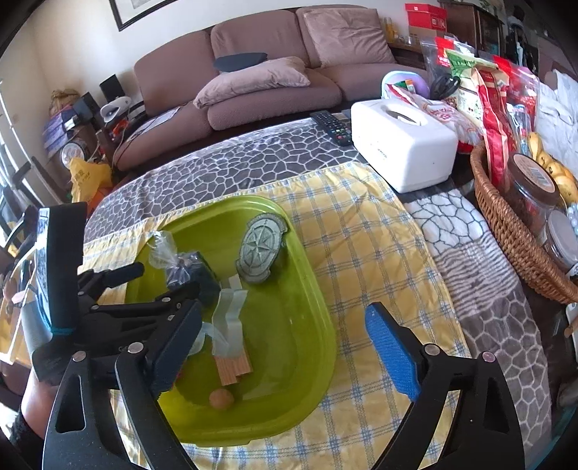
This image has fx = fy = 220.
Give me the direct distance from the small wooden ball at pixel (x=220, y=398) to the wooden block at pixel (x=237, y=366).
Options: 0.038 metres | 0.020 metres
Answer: 0.038 metres
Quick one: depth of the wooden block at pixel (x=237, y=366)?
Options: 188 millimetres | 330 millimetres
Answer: 188 millimetres
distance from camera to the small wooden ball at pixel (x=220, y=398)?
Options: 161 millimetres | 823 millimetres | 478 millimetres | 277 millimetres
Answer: 161 millimetres
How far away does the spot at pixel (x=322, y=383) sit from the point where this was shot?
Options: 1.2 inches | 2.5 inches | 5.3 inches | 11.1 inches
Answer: 5.3 inches
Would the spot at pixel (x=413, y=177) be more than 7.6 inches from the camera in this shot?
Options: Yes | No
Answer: Yes
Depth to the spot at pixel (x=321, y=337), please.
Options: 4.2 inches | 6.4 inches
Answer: 6.4 inches
